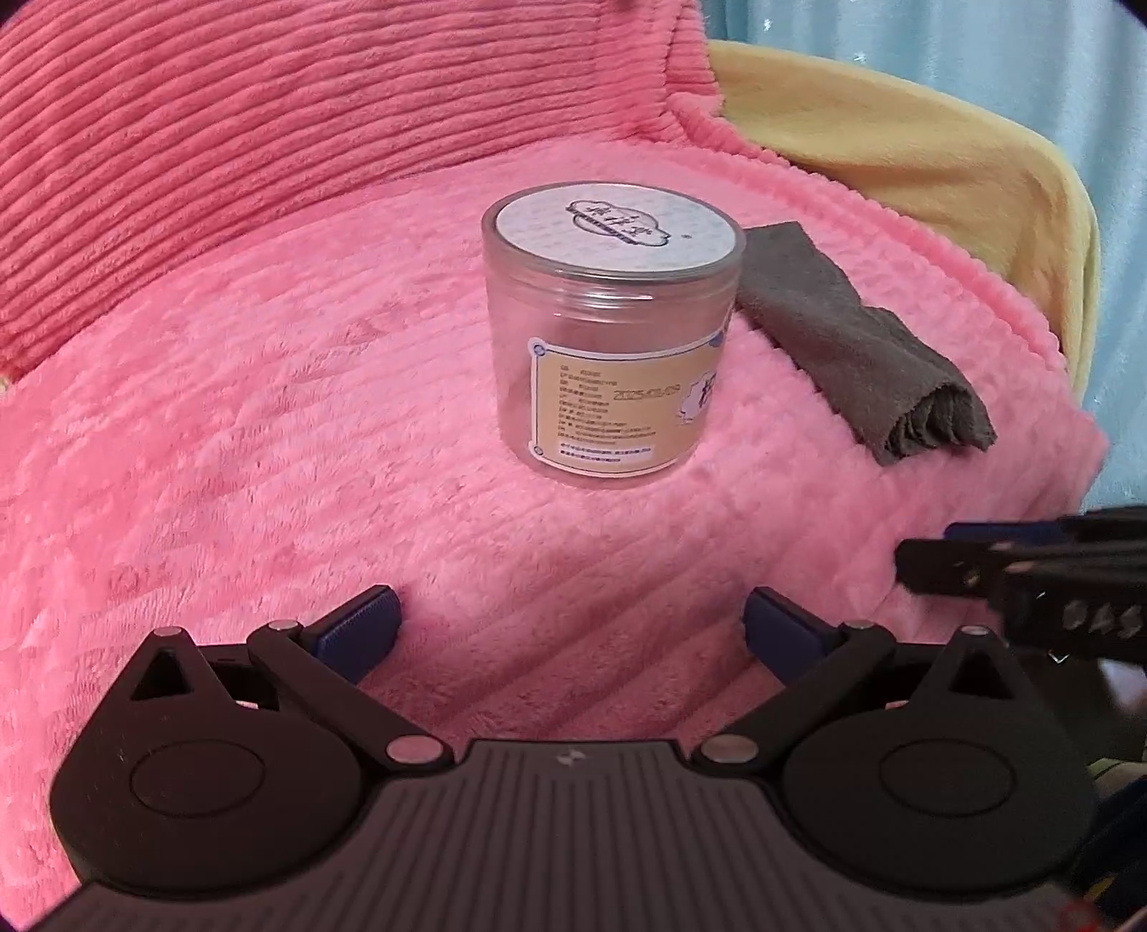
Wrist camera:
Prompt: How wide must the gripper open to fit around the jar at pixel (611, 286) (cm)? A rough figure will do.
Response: 8cm.

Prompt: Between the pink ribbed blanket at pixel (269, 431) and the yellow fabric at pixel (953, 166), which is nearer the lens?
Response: The pink ribbed blanket.

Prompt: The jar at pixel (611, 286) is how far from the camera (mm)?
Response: 139mm.

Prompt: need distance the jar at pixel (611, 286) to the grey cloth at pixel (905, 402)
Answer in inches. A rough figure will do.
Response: 5in.

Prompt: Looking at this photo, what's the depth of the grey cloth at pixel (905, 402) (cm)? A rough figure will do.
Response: 17cm.

